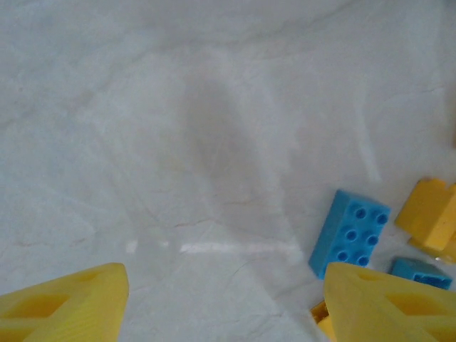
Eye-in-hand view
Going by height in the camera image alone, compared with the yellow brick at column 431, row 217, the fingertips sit lower.
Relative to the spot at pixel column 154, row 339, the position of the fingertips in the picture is higher.
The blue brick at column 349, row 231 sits 12.8 cm from the gripper's fingertips.
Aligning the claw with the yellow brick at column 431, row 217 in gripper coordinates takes 13.8 cm to the right and 3.6 cm down.
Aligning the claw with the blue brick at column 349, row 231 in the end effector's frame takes 8.4 cm to the right and 4.7 cm down.
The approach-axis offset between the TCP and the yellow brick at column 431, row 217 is 8.4 cm.
